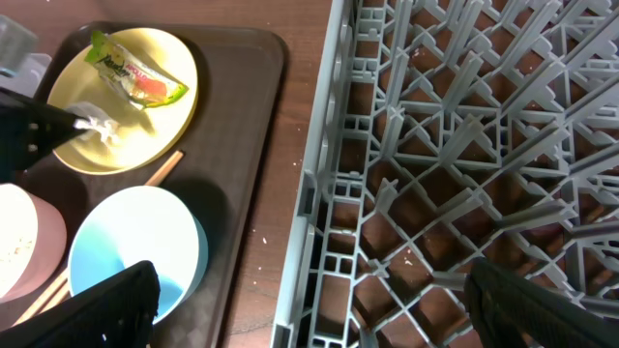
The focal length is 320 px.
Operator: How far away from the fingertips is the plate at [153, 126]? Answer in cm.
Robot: 32.2
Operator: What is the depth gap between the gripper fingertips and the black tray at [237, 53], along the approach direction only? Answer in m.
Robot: 0.322
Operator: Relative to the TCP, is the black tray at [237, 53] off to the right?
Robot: no
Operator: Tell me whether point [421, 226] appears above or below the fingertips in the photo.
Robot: above
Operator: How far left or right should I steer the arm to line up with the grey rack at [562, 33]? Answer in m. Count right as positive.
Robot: 0.244
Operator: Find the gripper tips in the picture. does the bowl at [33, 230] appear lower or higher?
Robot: higher
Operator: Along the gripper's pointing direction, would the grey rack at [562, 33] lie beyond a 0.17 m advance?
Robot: yes
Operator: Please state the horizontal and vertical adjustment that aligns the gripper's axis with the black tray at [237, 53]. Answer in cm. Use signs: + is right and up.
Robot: (-8.4, 4.6)
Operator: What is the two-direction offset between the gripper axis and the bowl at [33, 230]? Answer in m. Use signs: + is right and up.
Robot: (-0.254, -0.097)
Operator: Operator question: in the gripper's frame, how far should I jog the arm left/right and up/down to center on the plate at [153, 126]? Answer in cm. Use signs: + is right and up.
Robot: (-17.4, -2.7)
